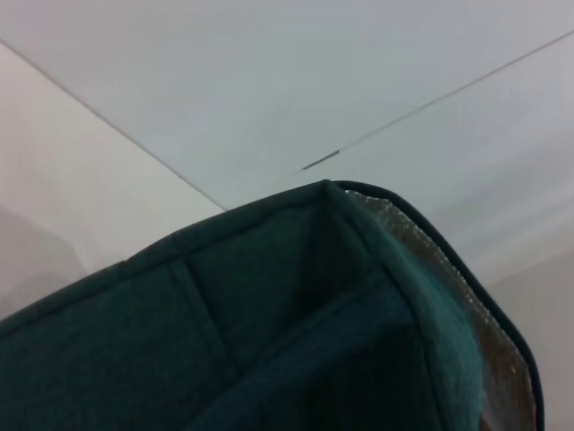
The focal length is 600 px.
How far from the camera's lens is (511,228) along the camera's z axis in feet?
3.595

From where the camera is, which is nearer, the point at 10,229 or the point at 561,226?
the point at 10,229

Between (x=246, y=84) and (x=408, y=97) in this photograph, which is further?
(x=408, y=97)

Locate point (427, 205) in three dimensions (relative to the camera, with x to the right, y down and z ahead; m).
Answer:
(0.197, -0.015, 0.844)

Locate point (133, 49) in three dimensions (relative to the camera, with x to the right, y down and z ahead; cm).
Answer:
(-10.4, -11.2, 40.7)

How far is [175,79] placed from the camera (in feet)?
1.465

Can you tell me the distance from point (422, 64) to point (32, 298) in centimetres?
38.0

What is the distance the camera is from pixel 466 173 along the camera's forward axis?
2.583 feet

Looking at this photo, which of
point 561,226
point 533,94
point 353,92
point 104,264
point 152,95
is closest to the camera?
point 104,264

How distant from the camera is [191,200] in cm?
57.6

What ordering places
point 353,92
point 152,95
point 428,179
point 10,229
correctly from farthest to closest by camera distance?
point 428,179, point 353,92, point 152,95, point 10,229

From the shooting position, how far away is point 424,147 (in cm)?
67.8

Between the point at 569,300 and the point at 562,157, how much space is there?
728 mm

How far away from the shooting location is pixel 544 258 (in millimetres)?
1411

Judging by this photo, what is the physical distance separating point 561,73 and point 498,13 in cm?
17.1

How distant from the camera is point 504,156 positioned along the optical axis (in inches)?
30.77

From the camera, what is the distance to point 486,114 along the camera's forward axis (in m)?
0.655

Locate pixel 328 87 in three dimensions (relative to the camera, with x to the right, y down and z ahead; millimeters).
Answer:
(36, -111, 516)

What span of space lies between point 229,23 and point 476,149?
1.373 ft

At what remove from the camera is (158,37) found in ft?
1.329

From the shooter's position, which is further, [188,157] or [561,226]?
[561,226]

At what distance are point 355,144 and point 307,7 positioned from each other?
0.217m

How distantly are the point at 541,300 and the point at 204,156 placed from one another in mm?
1182
